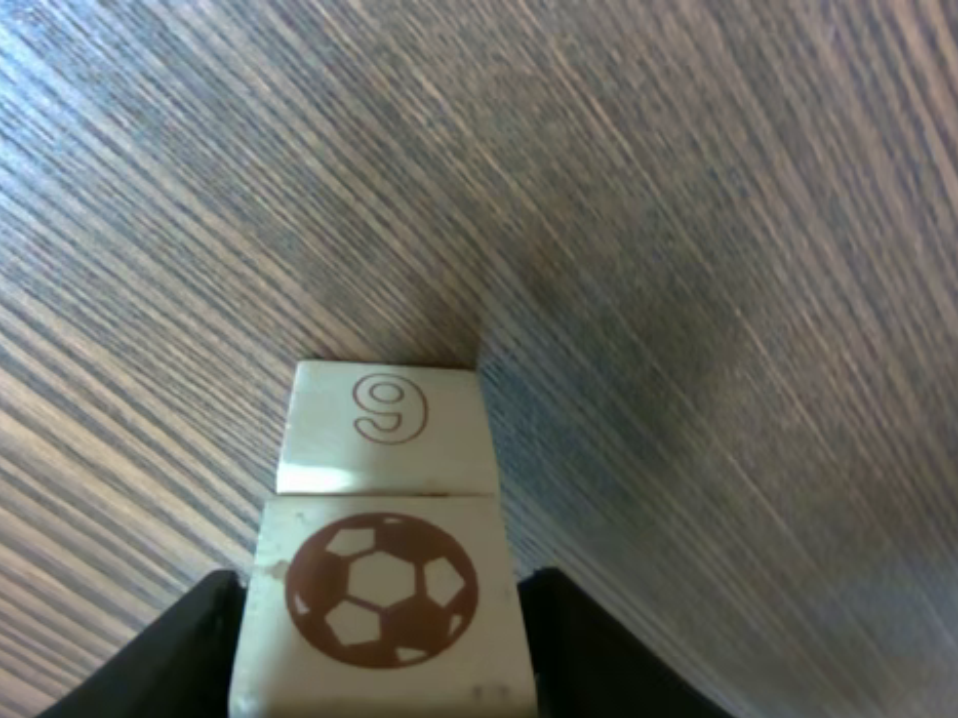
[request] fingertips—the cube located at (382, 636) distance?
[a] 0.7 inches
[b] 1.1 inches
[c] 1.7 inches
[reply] [b] 1.1 inches
